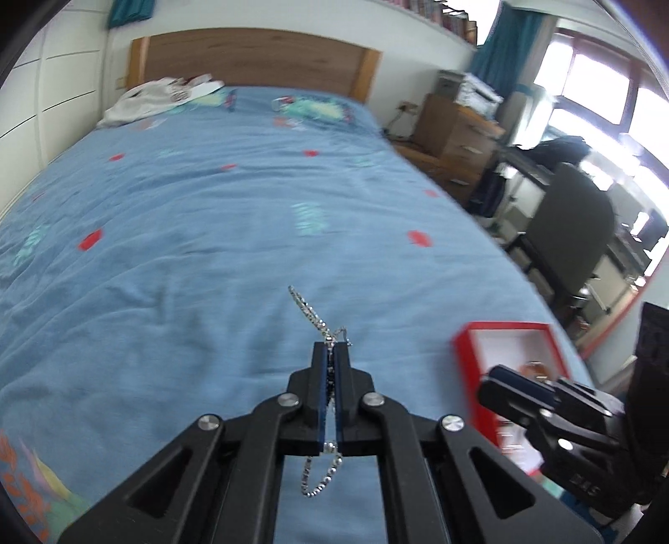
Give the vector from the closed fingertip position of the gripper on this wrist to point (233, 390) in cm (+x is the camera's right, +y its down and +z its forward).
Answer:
(-8.2, 5.7, 6.2)

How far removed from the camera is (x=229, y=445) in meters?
0.061

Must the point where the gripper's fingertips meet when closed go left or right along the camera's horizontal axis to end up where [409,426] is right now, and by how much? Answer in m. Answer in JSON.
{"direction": "right", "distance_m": 0.023}

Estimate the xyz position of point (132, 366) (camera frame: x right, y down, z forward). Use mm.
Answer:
(-181, 77, 172)

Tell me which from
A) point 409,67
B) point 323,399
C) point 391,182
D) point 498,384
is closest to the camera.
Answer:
point 323,399

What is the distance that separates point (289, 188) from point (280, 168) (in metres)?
0.093

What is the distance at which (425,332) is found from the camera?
0.292m

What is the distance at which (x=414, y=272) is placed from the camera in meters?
0.366

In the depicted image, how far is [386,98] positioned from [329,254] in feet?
5.444

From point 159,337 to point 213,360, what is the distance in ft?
0.205

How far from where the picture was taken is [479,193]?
4.682 feet

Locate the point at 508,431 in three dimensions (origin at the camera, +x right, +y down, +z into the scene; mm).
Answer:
(213, 180, 214)

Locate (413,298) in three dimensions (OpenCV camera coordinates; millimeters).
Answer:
(109, 22, 325)

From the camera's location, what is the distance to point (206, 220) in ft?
1.085

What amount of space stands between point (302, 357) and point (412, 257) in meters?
0.250

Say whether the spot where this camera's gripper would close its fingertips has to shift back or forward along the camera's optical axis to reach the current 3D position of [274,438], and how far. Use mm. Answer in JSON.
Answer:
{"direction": "back", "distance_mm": 71}

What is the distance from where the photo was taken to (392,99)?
1417mm

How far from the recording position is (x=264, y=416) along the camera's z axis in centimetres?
6.8

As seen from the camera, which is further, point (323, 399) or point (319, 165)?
point (319, 165)

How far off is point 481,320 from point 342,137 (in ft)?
2.779

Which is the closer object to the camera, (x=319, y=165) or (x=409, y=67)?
(x=319, y=165)

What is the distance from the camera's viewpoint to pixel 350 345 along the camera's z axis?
0.250 m

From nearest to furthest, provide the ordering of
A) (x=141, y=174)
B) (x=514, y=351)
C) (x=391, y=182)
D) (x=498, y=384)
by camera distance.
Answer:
(x=498, y=384), (x=514, y=351), (x=141, y=174), (x=391, y=182)

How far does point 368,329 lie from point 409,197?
43.5cm

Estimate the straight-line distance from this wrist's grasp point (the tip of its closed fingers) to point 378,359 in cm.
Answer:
13.4

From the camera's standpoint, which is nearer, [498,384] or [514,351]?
[498,384]

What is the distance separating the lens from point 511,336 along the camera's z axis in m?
0.312
